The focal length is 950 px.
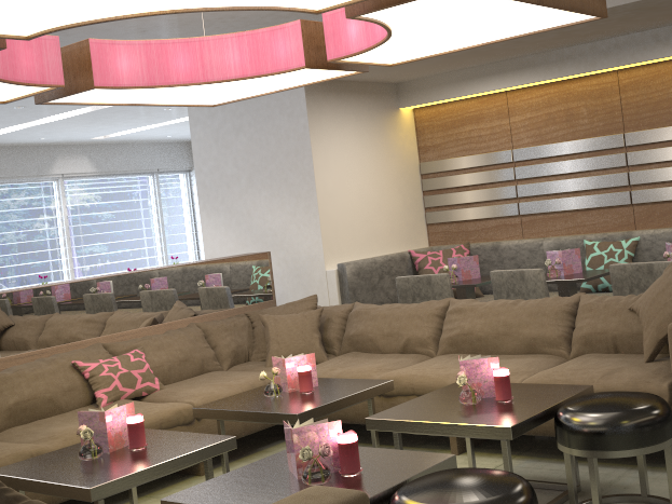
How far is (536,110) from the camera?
6.98 m

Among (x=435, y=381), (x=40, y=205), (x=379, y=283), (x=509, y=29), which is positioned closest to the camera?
(x=509, y=29)

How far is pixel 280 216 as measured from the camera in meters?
7.02

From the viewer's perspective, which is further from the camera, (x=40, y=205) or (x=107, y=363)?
(x=40, y=205)

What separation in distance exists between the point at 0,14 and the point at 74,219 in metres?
10.5

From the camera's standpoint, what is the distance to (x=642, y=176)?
6490mm

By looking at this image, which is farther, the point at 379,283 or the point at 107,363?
the point at 379,283

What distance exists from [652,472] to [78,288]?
3.10 metres

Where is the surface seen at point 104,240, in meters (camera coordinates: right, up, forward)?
(-3.19, 0.17, 13.34)

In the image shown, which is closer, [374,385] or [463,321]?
[374,385]

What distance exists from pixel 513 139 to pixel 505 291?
1.87 m

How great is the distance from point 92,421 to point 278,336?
1.83 metres

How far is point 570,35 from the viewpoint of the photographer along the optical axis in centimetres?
602

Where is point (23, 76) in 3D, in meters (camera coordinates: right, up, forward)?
(-1.30, 0.73, 4.01)

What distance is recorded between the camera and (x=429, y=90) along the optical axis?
7357 mm

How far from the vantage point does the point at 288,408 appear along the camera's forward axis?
413cm

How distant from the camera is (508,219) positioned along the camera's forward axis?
7.24 metres

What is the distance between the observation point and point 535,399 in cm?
368

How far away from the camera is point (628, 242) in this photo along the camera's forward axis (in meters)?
6.40

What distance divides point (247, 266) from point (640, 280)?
249cm

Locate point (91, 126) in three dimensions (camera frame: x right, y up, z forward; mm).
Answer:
(-2797, 1438, 11029)

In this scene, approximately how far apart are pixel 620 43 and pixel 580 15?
8.83 feet

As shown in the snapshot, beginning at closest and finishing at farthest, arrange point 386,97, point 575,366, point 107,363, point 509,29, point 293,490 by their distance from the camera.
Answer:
point 293,490 → point 509,29 → point 575,366 → point 107,363 → point 386,97
